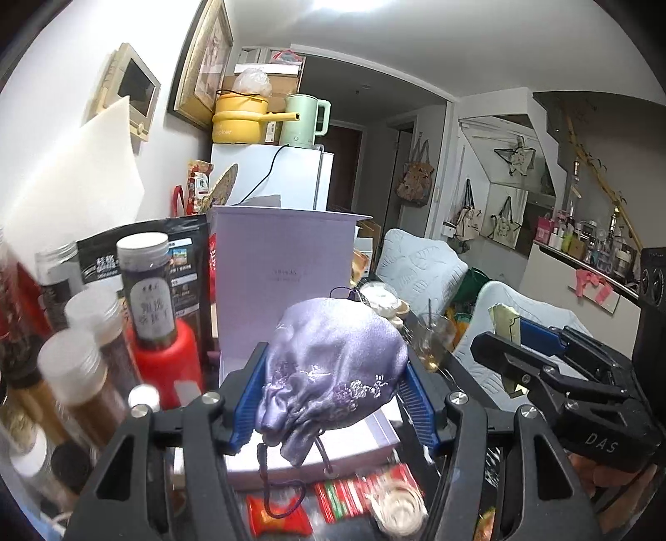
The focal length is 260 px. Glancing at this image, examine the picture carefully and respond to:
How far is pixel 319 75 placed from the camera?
1.643 meters

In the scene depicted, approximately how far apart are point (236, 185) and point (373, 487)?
103.3cm

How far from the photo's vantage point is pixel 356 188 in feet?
12.524

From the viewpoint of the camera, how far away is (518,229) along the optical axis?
2.143 m

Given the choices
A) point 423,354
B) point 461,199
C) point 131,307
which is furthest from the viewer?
point 461,199

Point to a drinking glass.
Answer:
(433, 341)

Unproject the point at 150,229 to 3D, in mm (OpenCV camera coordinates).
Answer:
(-248, -70, 280)

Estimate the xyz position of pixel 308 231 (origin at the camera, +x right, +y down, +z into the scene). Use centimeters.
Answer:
(-3.6, -7.7, 38.5)

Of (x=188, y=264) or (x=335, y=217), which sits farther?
(x=335, y=217)

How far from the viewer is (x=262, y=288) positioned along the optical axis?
0.384 m

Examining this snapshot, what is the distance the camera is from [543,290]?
1.275 metres

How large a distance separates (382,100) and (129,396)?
285.5 cm

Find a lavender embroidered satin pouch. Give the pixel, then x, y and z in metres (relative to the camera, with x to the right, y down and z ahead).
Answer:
(333, 371), at (0.001, 0.032, 0.088)

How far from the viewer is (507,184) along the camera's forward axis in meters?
1.938

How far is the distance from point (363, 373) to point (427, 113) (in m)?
2.617

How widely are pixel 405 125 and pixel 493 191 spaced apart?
1.299 meters

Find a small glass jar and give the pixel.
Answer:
(400, 508)

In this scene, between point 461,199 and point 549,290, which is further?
point 461,199

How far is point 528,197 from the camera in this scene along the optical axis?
6.722ft

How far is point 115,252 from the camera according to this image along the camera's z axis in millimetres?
245

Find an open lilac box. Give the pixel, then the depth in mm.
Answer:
(283, 271), 389 mm
